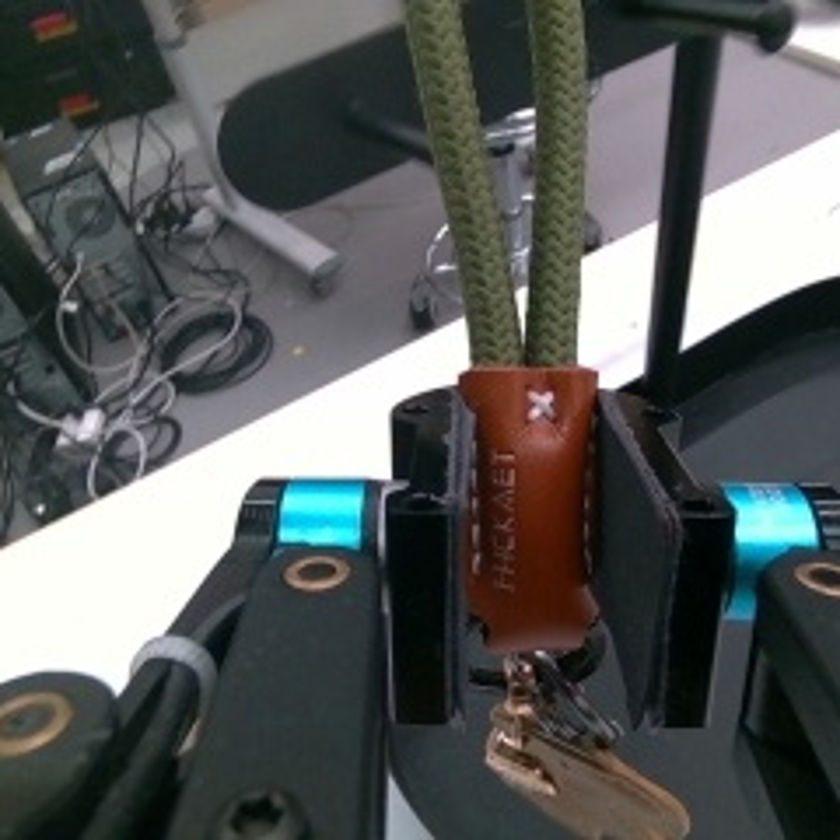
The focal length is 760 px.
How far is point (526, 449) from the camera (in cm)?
8.6
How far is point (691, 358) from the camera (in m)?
0.309
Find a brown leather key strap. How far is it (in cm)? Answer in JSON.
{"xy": [533, 607], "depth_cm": 9.1}
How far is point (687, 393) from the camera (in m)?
0.319
